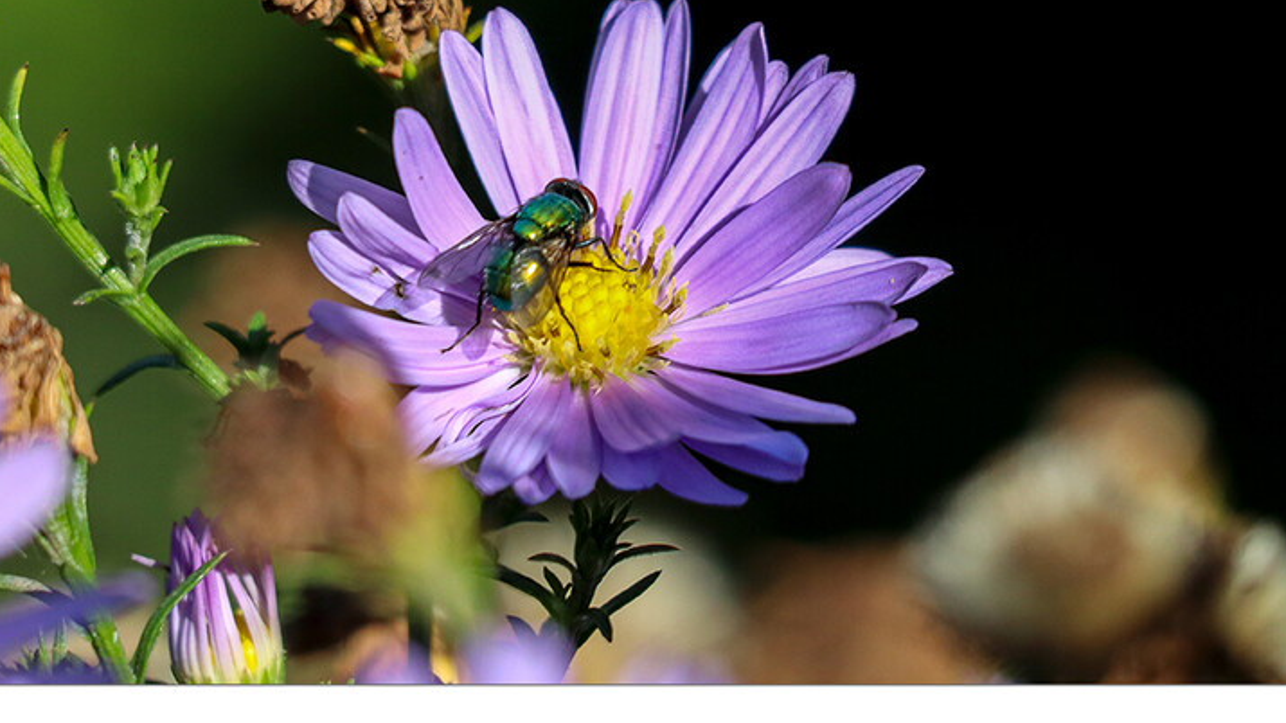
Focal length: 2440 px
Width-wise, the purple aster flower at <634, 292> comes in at 3.1 cm.
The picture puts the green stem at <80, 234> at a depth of 11.4 cm.
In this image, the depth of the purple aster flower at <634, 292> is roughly 12.4 cm.
